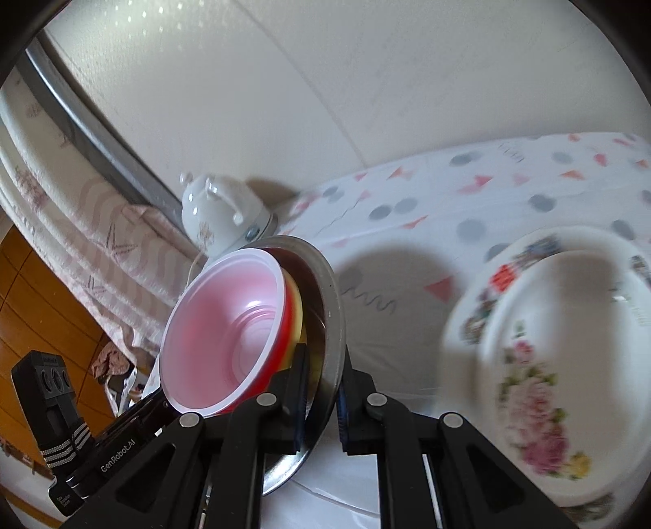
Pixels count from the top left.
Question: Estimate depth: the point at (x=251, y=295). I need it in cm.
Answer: roughly 18.3cm

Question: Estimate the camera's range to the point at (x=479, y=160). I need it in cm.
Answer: roughly 25.5cm

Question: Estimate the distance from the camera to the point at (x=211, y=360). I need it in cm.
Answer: roughly 17.7cm

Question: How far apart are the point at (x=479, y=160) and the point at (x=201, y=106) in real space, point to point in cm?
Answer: roughly 48.1cm

